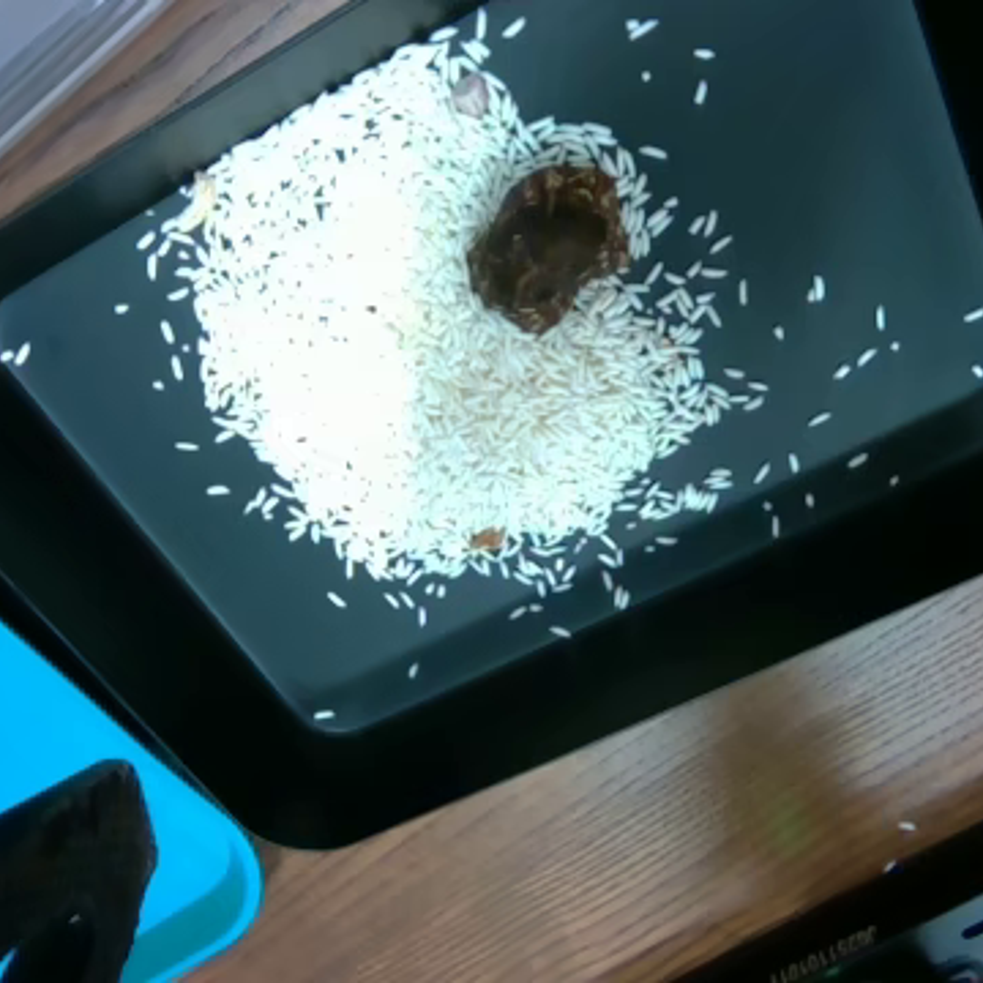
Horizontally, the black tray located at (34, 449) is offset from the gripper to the left.
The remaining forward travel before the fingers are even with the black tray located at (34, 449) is 6in.
